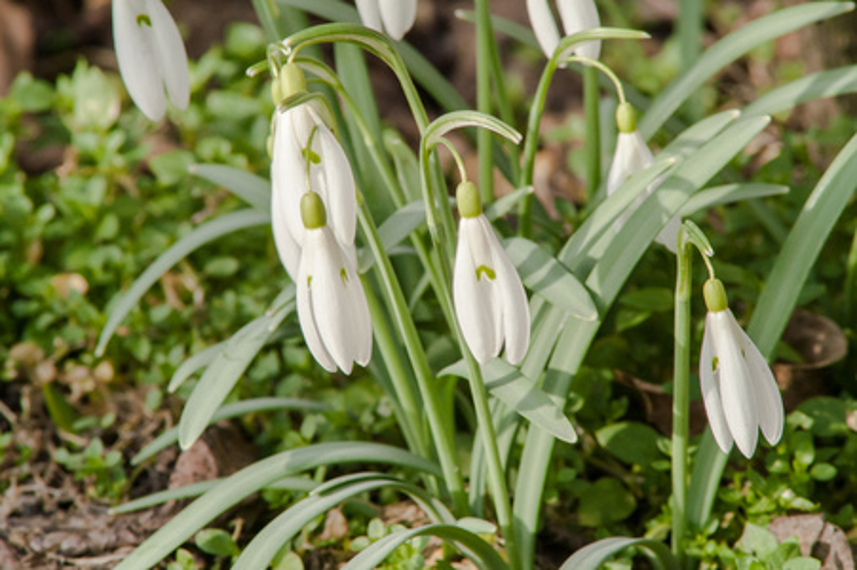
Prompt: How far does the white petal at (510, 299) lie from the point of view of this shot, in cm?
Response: 23.5

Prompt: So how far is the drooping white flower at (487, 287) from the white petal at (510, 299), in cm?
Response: 0.4

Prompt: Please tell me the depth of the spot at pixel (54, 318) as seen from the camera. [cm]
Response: 37.9

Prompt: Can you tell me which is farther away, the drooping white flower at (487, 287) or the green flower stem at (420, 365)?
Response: green flower stem

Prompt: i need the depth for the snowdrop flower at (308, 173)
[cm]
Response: 23.4

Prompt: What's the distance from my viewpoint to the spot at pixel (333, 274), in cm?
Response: 23.5

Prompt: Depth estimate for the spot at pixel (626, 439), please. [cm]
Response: 31.0

